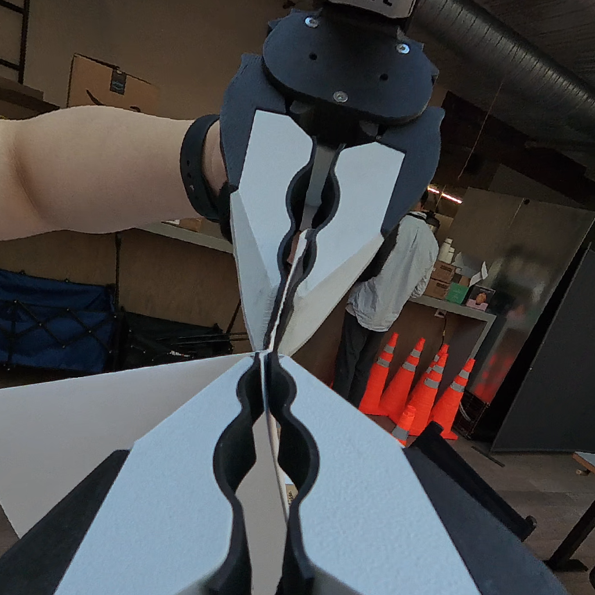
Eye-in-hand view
| the point at (235,479) range from camera | 100 mm |
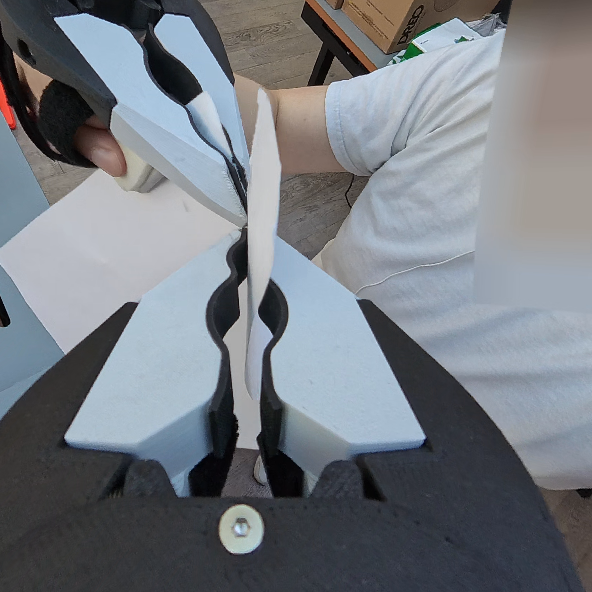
| the point at (386,23) range from camera | 1355 mm |
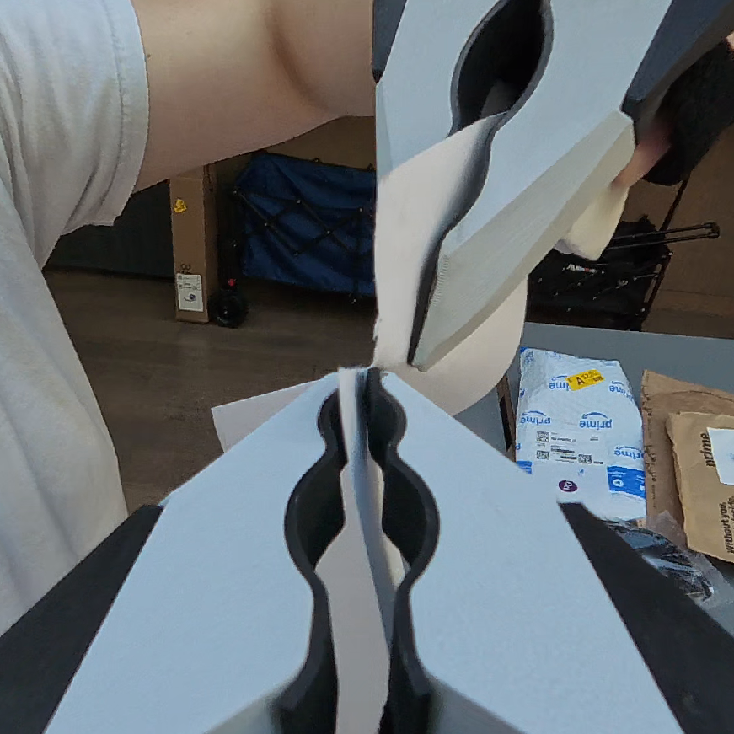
| the point at (498,160) range from camera | 143 mm |
